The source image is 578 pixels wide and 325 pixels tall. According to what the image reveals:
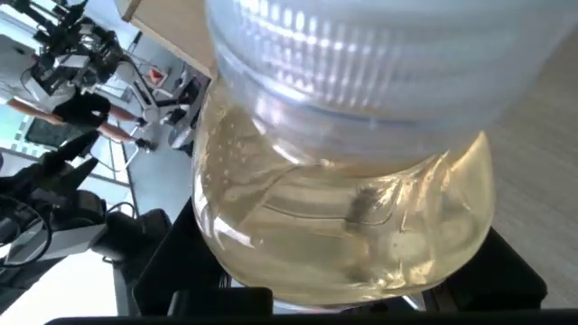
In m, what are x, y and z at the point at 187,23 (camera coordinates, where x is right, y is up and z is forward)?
(-0.285, 0.384, 0.820)

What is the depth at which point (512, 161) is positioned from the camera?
323 mm

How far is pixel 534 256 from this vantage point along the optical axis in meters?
0.282

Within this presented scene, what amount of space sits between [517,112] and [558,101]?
0.035 meters

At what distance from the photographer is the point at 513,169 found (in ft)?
1.052

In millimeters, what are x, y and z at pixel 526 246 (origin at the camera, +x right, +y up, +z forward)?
(231, -83, 288)

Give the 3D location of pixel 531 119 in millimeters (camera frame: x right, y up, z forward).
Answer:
(267, 46, 328)

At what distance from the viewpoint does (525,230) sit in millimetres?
293

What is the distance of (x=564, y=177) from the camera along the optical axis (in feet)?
0.954

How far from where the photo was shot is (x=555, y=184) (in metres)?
0.292

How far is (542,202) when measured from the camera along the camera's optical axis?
0.963 ft

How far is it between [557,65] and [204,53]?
806 mm

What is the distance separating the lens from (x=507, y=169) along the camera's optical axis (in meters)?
0.324

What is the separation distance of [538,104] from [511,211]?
5.03 inches

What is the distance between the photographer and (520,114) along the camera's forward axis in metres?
0.338
